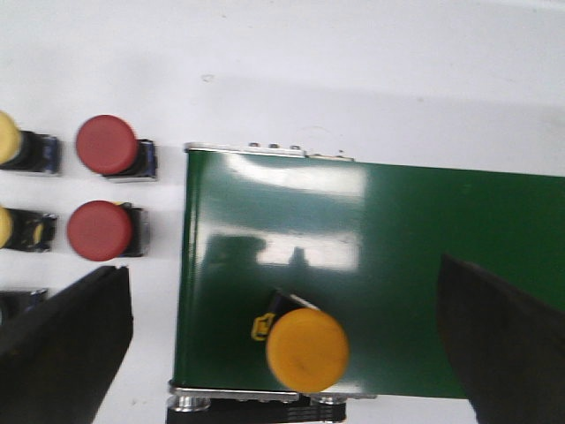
The gripper won't move. Which way, right or left in this image, does the red button at (99, 229) have to travel to get in line with it? Answer: right
is the yellow button at (306, 342) left or right of the red button at (99, 229) in this picture? Answer: right
Relative to where the red button at (99, 229) is in the frame, is the yellow button at (306, 342) up or down? Answer: down
